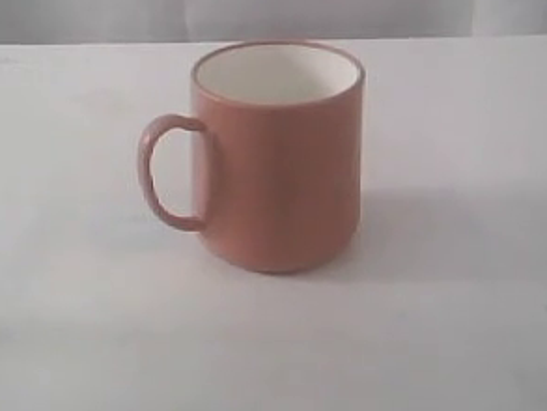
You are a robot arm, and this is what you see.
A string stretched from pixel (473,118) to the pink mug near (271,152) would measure 23.1 cm.
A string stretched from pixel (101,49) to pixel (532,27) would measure 37.1 cm.
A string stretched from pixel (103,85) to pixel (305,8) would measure 23.1 cm.
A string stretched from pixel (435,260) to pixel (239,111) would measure 12.9 cm.
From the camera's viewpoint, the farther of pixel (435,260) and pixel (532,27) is pixel (532,27).
